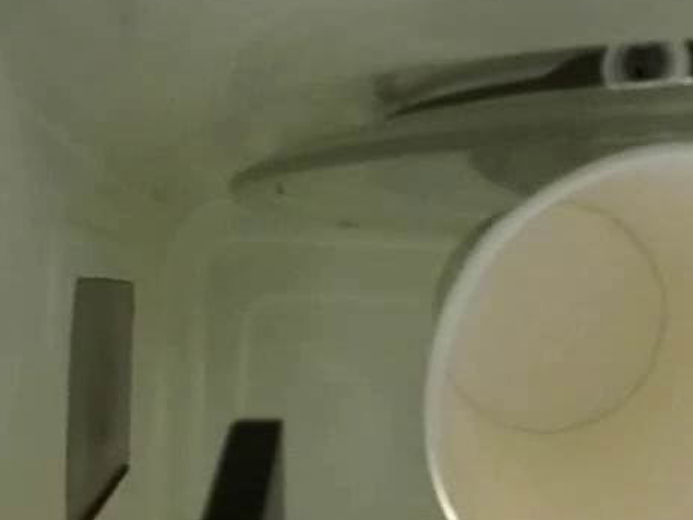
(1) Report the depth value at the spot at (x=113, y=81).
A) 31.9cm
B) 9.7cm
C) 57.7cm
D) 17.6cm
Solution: D)
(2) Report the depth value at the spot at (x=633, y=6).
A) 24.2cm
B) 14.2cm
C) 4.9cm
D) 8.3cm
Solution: B)
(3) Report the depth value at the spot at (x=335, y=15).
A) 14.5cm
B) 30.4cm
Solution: A)
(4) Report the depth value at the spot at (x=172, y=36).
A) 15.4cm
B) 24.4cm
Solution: A)
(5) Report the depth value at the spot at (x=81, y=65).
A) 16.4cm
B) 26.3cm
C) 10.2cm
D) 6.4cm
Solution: A)
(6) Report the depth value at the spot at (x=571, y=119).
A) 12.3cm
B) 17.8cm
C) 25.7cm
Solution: B)
